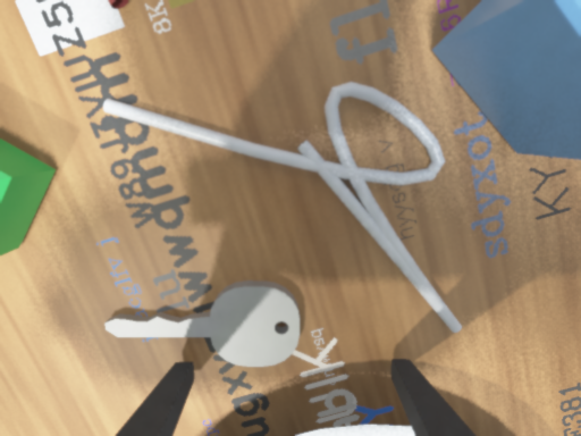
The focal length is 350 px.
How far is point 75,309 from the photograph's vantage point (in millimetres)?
97

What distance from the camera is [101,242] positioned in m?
0.093

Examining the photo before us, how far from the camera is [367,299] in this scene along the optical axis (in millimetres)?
98

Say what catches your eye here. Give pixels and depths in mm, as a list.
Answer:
- key (230, 324): 95 mm

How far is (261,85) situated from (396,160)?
0.039m

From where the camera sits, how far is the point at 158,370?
10.3cm

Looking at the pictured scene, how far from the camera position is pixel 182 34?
8.1cm

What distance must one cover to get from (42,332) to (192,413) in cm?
5.0

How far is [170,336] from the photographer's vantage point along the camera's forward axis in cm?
9.6

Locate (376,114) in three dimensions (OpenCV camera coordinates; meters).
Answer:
(0.021, -0.026, 0.086)

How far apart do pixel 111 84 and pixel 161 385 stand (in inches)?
2.98

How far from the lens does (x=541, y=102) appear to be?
2.56 inches

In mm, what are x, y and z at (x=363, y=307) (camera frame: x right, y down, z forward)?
(21, 25, 99)

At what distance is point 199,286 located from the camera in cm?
9.6

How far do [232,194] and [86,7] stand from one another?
5.3 centimetres
